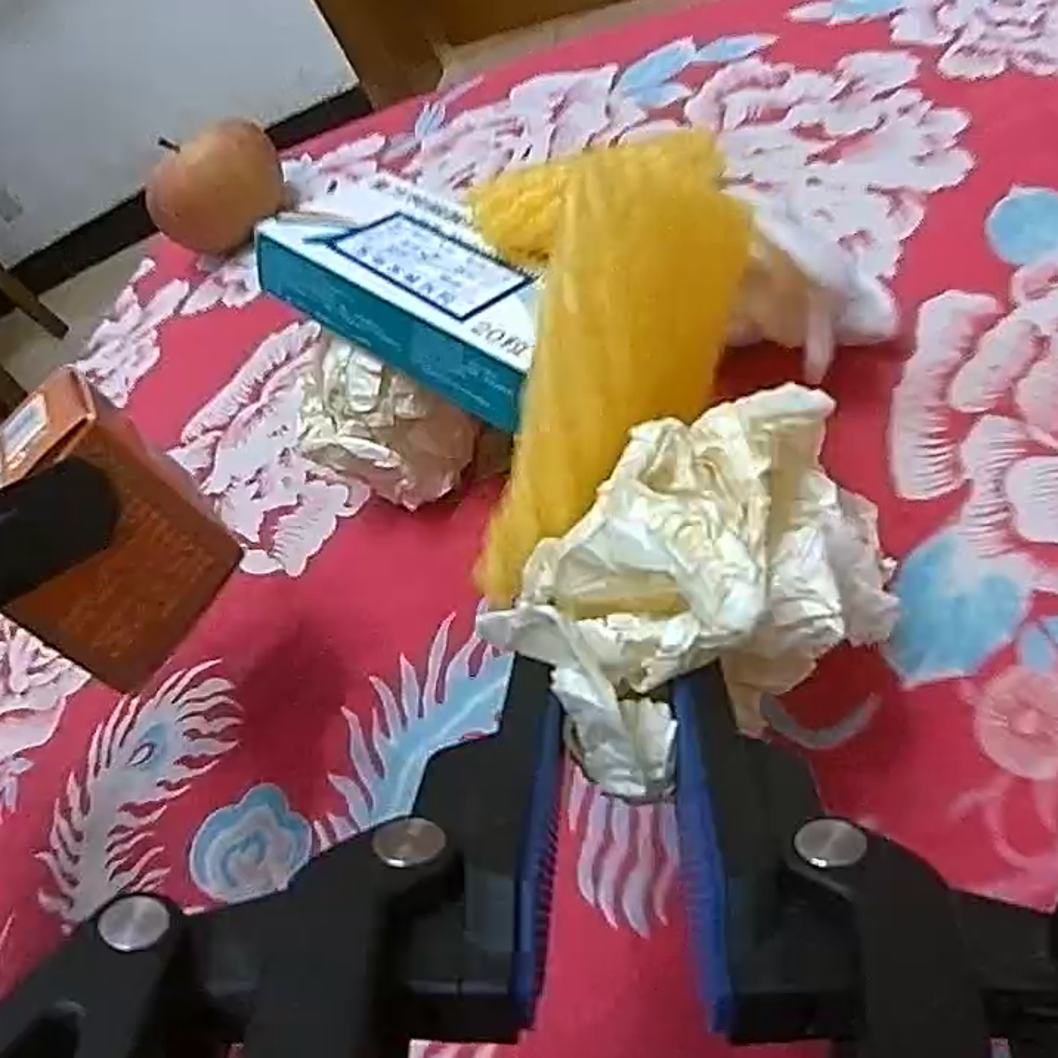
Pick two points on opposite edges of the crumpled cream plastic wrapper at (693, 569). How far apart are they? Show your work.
Physical size ≈ 4.0 cm
Edge pixels: (616, 465), (785, 693)
Size in the image = √((785 - 616)² + (693 - 465)²) = 284 px
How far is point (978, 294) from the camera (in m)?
0.228
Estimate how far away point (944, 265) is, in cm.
24.1
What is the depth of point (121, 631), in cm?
16.6
